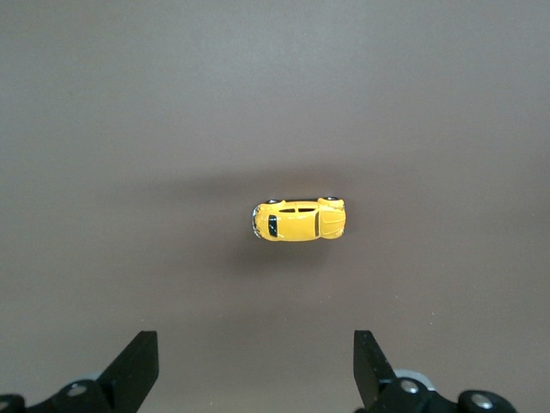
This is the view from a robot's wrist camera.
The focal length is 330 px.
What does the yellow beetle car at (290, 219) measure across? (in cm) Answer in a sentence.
To fit around the yellow beetle car at (290, 219), the fingers should spread 4.8 cm.

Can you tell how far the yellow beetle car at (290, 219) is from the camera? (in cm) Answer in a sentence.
Relative to the camera, the yellow beetle car at (290, 219) sits at a depth of 37.1 cm.

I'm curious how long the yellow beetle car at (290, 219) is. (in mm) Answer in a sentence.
The true length of the yellow beetle car at (290, 219), not its pixel size, is 110 mm.

